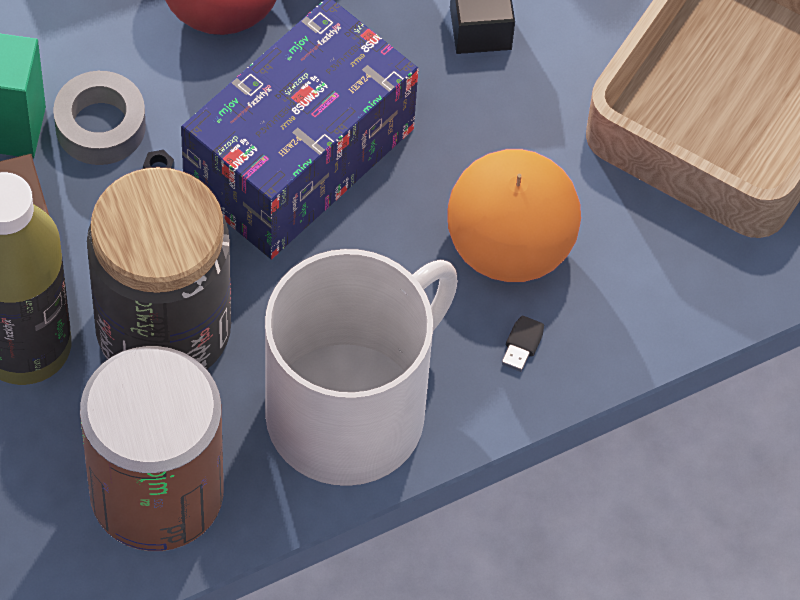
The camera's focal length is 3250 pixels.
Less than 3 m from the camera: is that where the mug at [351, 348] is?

yes

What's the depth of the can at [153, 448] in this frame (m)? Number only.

1.69

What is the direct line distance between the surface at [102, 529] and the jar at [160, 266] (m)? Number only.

0.16

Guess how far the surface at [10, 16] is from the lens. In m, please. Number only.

1.95

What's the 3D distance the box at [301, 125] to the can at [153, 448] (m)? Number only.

0.24

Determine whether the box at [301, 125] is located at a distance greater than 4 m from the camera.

no

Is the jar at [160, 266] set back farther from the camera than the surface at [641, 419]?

no

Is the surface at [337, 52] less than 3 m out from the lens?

yes

